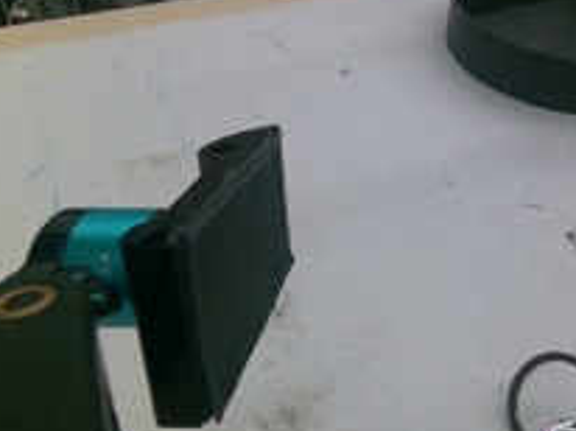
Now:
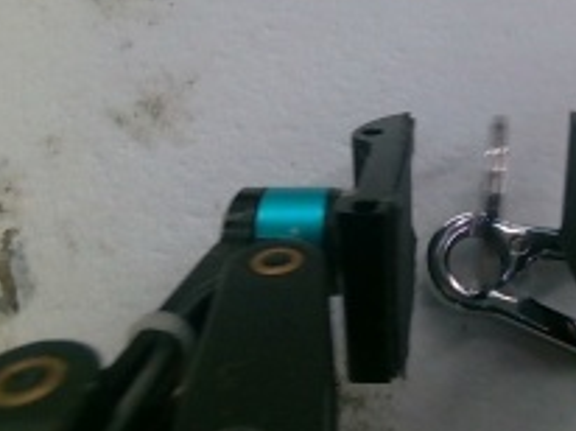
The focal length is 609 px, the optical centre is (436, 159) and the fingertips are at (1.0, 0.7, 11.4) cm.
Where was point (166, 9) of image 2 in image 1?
[297, 338]
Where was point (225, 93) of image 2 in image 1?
[343, 408]
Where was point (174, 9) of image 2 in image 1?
[304, 338]
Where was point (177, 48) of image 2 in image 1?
[306, 369]
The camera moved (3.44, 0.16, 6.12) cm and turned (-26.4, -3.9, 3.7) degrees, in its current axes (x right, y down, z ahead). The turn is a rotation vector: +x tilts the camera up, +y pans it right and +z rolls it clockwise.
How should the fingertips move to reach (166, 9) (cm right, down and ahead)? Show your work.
Match in image 1: (297, 338)
Lens distortion: small
Without the rotation = (297, 338) rotated by (26.4, 3.9, -3.7) degrees = (346, 58)
Disparity in x = 346 − 166 = 180 px
Pixels from centre = 346 − 436 = -90 px
Depth = (focal length × move right − pixels from centre × move ahead) / disparity = (609 × 3.44 − (-90) × 6.12) / 180 = (2094.96 − (-550.8)) / 180 = 2645.76 / 180 = 14.7 cm
Right of the camera = (x − centre x) × depth / focal length = (166 − 436) × 14.7 / 609 = -6.5 cm
Down from the camera = (y − centre y) × depth / focal length = (9 − 159) × 14.7 / 609 = -3.6 cm
Offset = (right, down, depth) − fingertips = (-6.5, -3.6, 14.7) − (1.0, 0.7, 11.4) = (-7.5, -4.3, 3.3) cm
Between the fingers? no
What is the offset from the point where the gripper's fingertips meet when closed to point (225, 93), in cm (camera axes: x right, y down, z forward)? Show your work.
Match in image 1: (343, 408)
Lens distortion: small
Without the rotation = (343, 408) rotated by (26.4, 3.9, -3.7) degrees = (397, 118)
Disparity in x = 397 − 225 = 172 px
Pixels from centre = 397 − 436 = -39 px
Depth = (focal length × move right − pixels from centre × move ahead) / disparity = (609 × 3.44 − (-39) × 6.12) / 172 = (2094.96 − (-238.68)) / 172 = 2333.64 / 172 = 13.6 cm
Right of the camera = (x − centre x) × depth / focal length = (225 − 436) × 13.6 / 609 = -4.7 cm
Down from the camera = (y − centre y) × depth / focal length = (93 − 159) × 13.6 / 609 = -1.5 cm
Offset = (right, down, depth) − fingertips = (-4.7, -1.5, 13.6) − (1.0, 0.7, 11.4) = (-5.7, -2.2, 2.2) cm
Between the fingers? no
